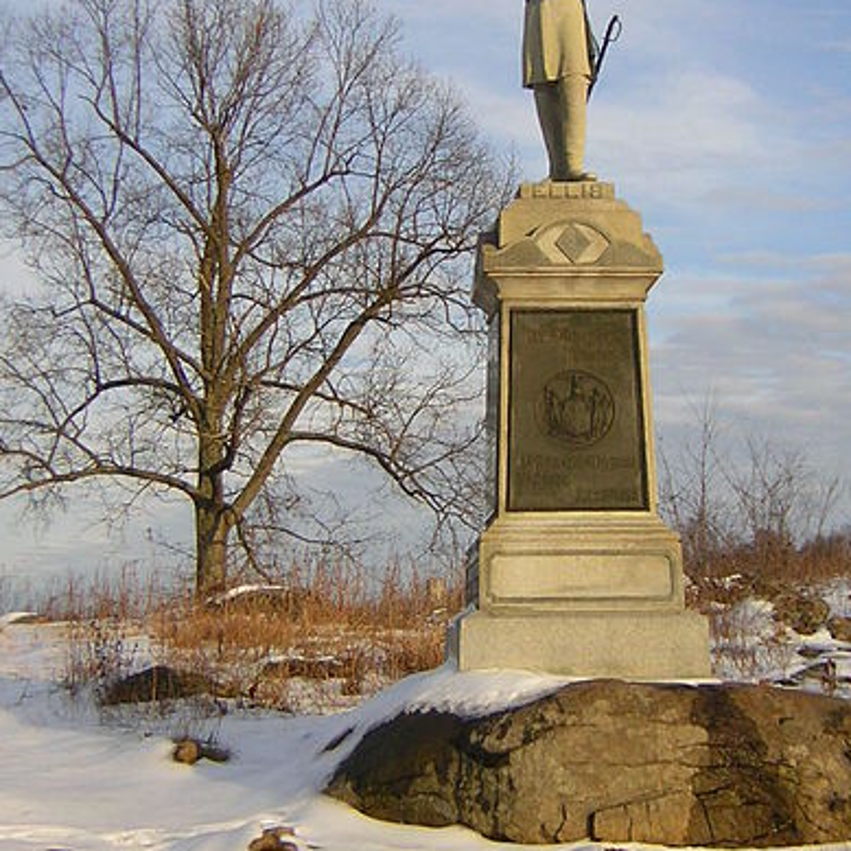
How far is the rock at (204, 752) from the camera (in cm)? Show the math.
Endpoints: (171, 749), (230, 758)
Actual size ~ 32.2 cm
Size in the image = sqrt((230 - 171)**2 + (758 - 749)**2) = 60 px
Focal length ~ 1290 px
Depth = focal length * actual size / size in the image = 1290 * 32.2 / 60 = 692.3 cm
